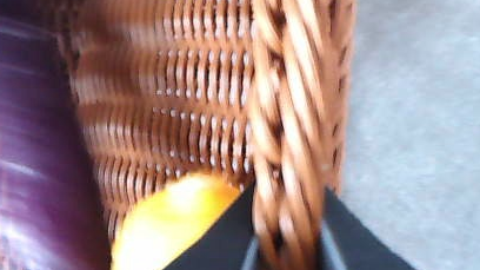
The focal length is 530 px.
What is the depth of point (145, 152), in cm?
21.2
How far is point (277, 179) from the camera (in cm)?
10.3
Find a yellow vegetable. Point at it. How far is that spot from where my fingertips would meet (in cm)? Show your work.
Where the fingertips would meet: at (293, 189), depth ~ 13.4 cm
Yellow vegetable: at (168, 221), depth ~ 17.1 cm
Ahead = object depth - fingertip depth = 17.1 - 13.4 = 3.7 cm
Right of the fingertips ~ -4.0 cm
Down from the fingertips ~ 1.7 cm
Total distance = sqrt(ahead**2 + right**2 + down**2) = sqrt(3.7**2 + (-4.0)**2 + 1.7**2) = 5.7 cm
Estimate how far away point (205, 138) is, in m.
0.195
